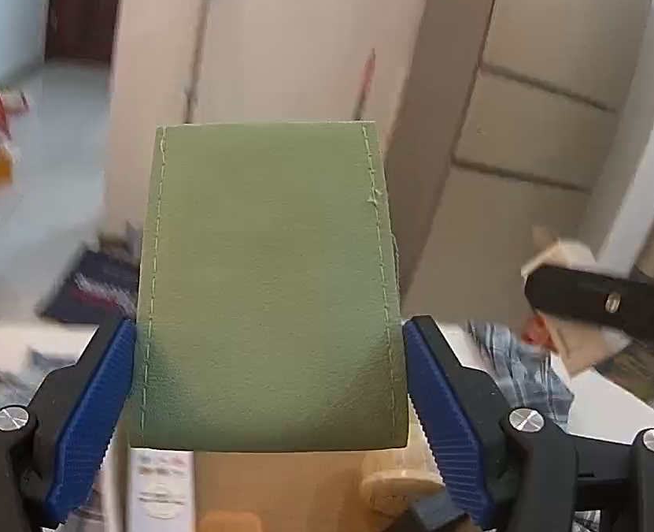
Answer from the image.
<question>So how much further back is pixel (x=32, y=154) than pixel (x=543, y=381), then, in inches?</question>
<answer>66.0 in</answer>
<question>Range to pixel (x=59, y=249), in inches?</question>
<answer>62.7 in</answer>
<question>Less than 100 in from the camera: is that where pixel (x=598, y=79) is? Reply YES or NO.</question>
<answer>YES</answer>
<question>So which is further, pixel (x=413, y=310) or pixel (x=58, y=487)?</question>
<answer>pixel (x=413, y=310)</answer>
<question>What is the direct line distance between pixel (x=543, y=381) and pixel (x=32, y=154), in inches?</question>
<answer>98.1 in</answer>
